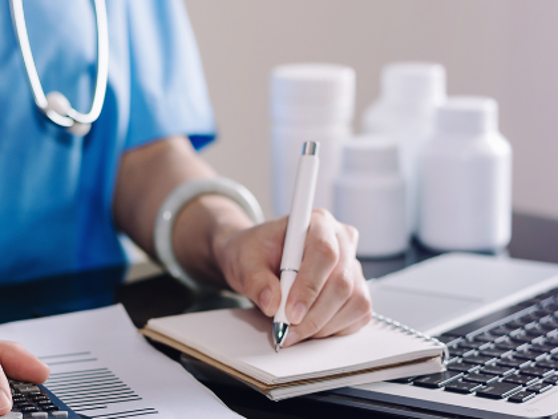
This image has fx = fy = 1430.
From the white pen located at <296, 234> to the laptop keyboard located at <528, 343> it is 0.165m.
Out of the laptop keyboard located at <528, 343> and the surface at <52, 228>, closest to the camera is the laptop keyboard located at <528, 343>.
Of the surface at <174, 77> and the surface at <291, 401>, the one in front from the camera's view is the surface at <291, 401>.
